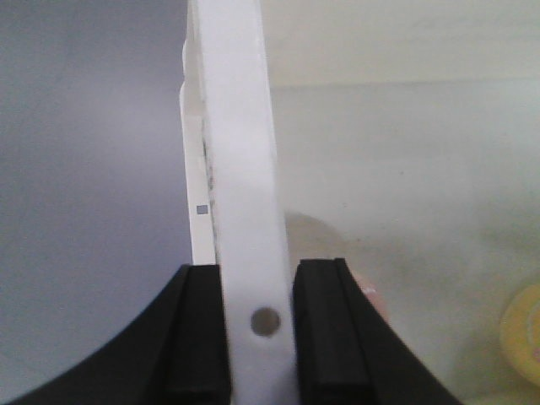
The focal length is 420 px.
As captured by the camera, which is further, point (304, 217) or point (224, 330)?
point (304, 217)

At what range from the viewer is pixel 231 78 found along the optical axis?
98 millimetres

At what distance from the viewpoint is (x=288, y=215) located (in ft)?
1.078

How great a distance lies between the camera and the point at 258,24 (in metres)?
0.100

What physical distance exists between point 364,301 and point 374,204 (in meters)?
0.259

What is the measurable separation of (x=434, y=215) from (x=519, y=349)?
0.115 metres

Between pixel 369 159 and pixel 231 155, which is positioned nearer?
pixel 231 155

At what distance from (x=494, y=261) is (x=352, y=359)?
1.075 feet

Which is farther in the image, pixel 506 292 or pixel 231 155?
pixel 506 292

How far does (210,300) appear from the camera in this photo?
9.2 cm

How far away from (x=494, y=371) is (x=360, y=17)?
285mm

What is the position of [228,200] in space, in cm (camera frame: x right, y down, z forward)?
(-0.7, 0.3, 9.1)

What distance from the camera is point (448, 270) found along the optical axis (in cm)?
34.1

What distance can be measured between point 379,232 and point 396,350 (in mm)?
270

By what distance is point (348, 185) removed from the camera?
1.113ft

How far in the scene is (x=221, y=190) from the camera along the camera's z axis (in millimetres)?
91

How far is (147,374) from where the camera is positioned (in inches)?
2.61

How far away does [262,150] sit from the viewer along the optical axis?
0.094m

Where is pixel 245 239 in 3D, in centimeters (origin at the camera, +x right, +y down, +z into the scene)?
(-0.3, 1.1, 8.9)

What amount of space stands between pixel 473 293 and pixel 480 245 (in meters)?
0.040

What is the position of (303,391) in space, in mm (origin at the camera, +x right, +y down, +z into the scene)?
(8, 39, 80)
